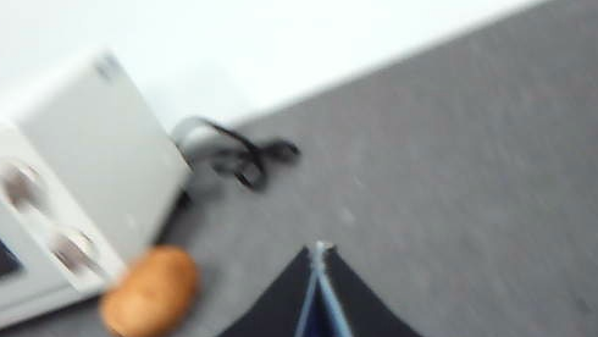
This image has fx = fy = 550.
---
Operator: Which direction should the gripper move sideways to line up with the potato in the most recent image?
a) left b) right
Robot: a
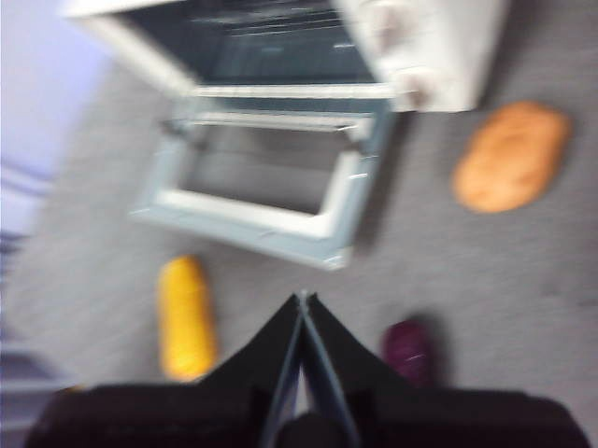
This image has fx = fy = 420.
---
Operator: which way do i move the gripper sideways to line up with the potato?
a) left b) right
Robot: b
